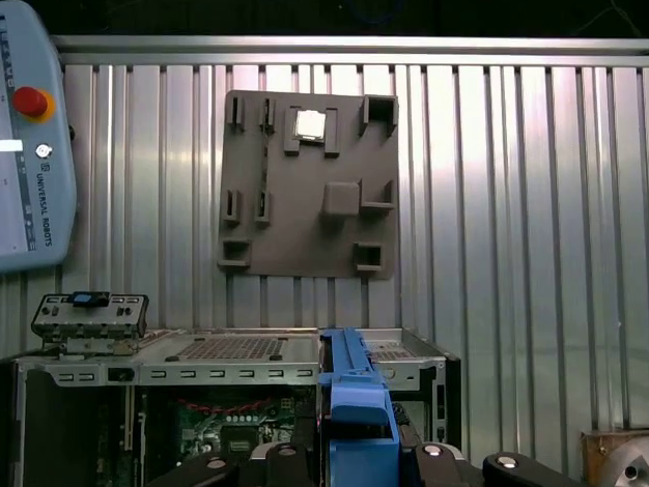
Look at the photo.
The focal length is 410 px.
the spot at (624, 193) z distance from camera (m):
0.508
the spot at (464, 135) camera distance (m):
0.503
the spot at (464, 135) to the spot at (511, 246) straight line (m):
0.148
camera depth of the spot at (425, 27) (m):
1.365
